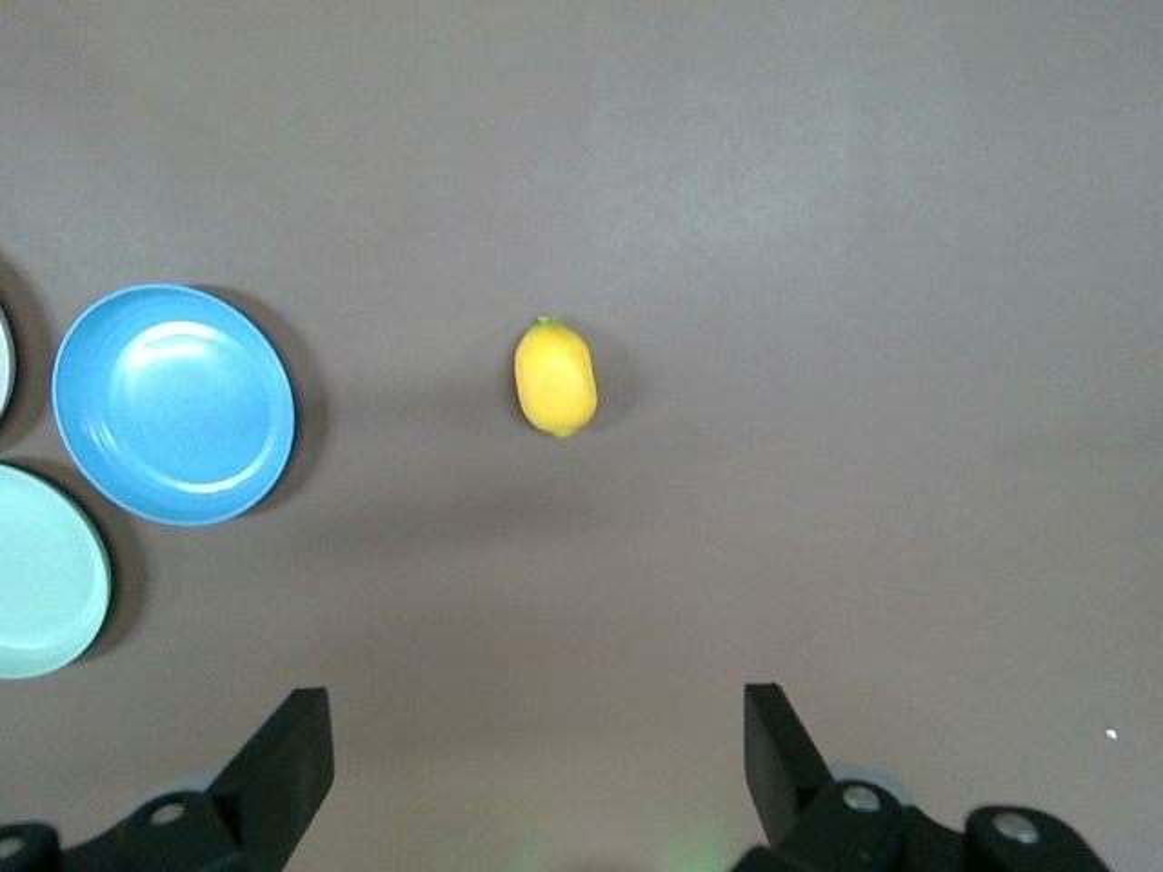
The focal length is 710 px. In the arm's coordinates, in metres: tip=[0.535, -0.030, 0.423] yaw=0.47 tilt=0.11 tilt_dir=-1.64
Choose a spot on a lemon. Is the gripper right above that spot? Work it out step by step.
Lemon: at (551, 362)
Where the gripper would land: (594, 413)
Gap right in the image ≈ -0.031 m
Gap up in the image ≈ 0.040 m
Image right, in the arm's axes = (cos(yaw), sin(yaw)) = (cos(0.47), sin(0.47)) = (0.892, 0.453)
Image up, in the arm's axes = (-sin(yaw), cos(yaw)) = (-0.453, 0.892)
Move = gap right * image right + gap up * image up = -0.031 * (0.892, 0.453) + 0.040 * (-0.453, 0.892) = (-0.046, 0.022) m
Target = tip + move = (0.535, -0.030) + (-0.046, 0.022) = (0.489, -0.008) m
Length of the move = sqrt((-0.046)^2 + 0.022^2) = 0.051 m
Lined up (within 0.02 m)? 0.051 >= 0.02, so no
